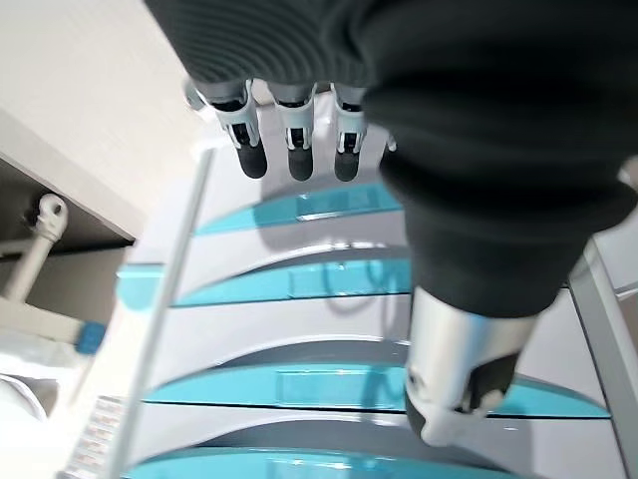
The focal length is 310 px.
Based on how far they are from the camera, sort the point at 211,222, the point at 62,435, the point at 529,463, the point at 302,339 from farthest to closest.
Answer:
the point at 62,435, the point at 211,222, the point at 302,339, the point at 529,463

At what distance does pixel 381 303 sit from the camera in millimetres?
295

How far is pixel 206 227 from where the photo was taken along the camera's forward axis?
0.453m

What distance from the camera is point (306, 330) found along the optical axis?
308 millimetres

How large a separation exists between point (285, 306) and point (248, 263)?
88mm

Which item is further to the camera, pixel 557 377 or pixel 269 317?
pixel 269 317

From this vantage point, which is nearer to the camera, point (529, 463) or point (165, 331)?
point (529, 463)

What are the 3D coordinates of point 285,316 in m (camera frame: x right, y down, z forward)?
(-0.029, 0.057, 0.324)

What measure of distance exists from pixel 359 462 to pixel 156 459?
0.648ft

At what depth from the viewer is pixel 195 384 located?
1.051 feet

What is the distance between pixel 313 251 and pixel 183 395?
0.673 feet

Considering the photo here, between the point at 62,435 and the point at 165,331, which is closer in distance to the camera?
the point at 165,331

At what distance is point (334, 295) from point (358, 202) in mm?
125

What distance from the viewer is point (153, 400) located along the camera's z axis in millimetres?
334

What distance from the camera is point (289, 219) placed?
1.295 feet

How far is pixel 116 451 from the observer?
32.1 centimetres

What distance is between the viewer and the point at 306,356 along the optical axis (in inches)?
11.59

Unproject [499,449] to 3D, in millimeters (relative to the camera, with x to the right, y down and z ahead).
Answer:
(134, 133, 219)

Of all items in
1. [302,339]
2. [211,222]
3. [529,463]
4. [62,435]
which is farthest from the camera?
[62,435]

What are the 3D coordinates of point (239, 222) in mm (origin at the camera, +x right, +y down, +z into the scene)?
(-102, -57, 428)

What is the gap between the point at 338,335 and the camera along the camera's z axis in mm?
294

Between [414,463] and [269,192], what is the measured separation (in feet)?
1.172
